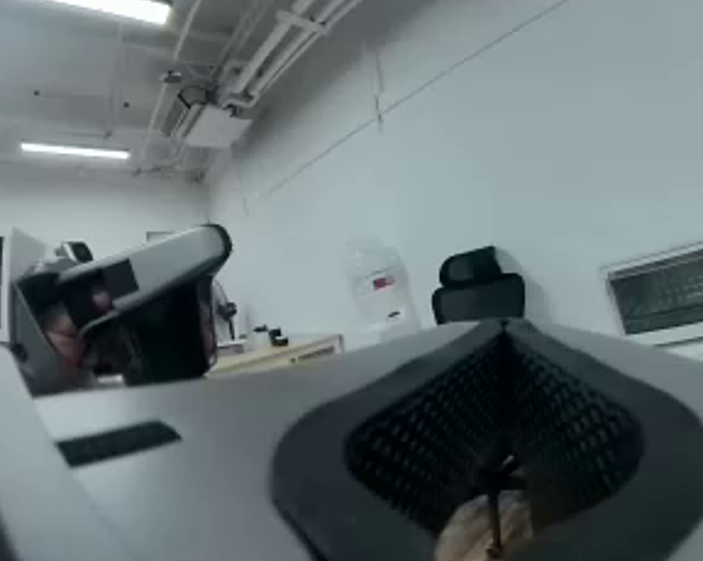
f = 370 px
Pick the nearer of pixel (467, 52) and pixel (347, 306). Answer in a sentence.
From the camera's viewpoint, the closer of pixel (467, 52) and pixel (347, 306) is pixel (467, 52).

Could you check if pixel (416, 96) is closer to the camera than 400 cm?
Yes

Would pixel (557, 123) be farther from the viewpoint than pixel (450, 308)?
No

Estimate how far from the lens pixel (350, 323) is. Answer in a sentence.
The range from the camera to pixel (350, 323) is 303 cm.

